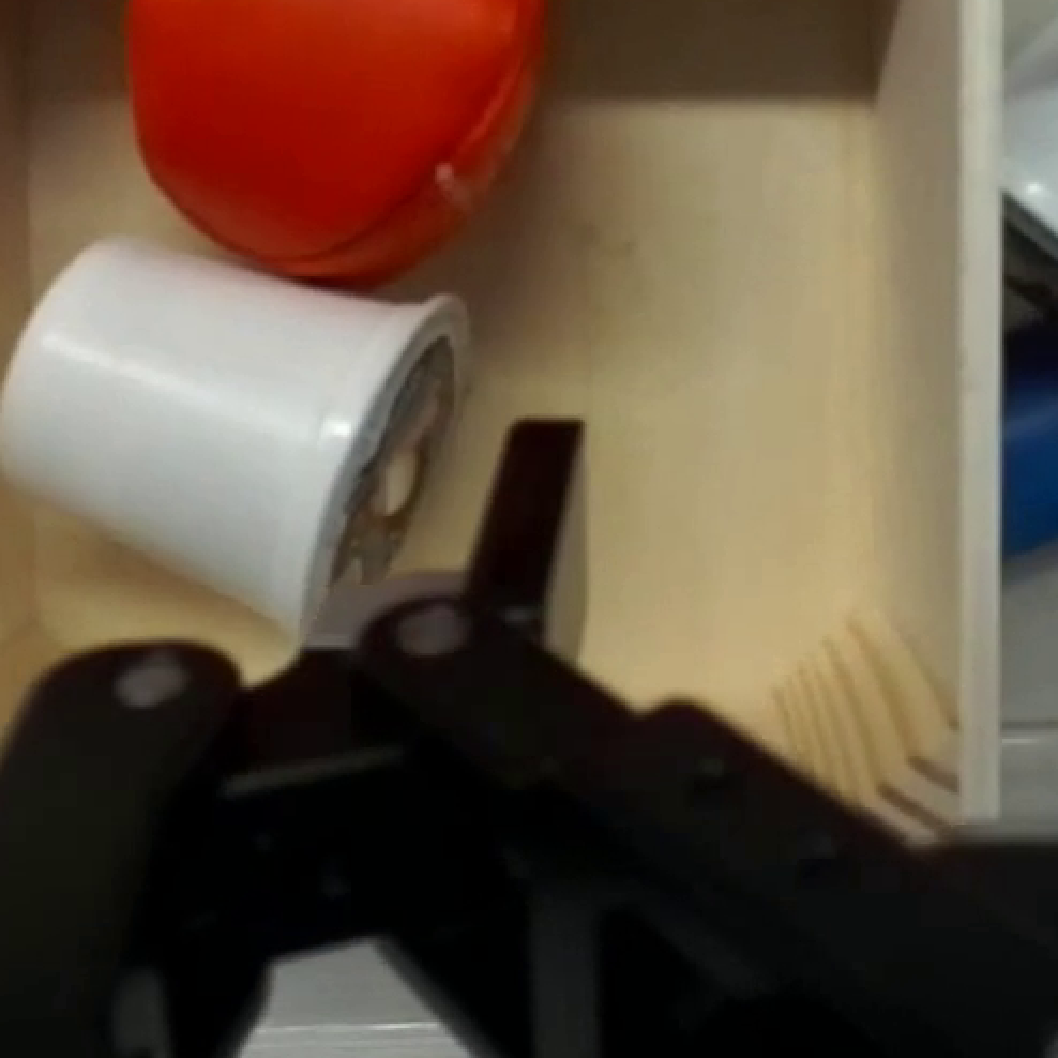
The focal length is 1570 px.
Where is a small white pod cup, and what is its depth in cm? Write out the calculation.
Position in the image: (223, 397)
Edge pixels: (154, 558), (281, 281)
Apparent size = √((281 − 154)² + (558 − 281)²) = 305 px
Actual size ≈ 3.5 cm
Depth = focal length × actual size / apparent size = 1570 × 3.5 / 305 = 18.0 cm
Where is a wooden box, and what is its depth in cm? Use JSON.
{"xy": [718, 264], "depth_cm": 21.7}
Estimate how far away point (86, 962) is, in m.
0.083
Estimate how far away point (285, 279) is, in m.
0.192
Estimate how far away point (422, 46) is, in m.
0.177
